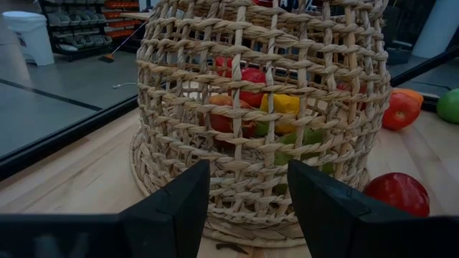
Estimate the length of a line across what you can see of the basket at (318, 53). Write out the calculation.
True span ≈ 25.5 cm
Opposite edges: (141, 123), (381, 123)
Apparent span = 381 - 141 = 240 px
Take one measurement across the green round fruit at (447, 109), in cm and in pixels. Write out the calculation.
True span ≈ 7.1 cm
Opposite edges: (447, 92), (447, 121)
Apparent span = 121 - 92 = 29 px
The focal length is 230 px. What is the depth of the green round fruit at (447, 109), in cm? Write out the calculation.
Depth = focal length × true span / apparent span = 230 × 7.1 / 29 = 56.3 cm
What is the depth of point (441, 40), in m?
3.863
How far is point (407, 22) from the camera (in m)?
4.289
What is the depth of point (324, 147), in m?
0.203
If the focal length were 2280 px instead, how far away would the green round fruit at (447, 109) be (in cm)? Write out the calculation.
Depth = focal length × true span / apparent span = 2280 × 7.1 / 29 = 558.2 cm
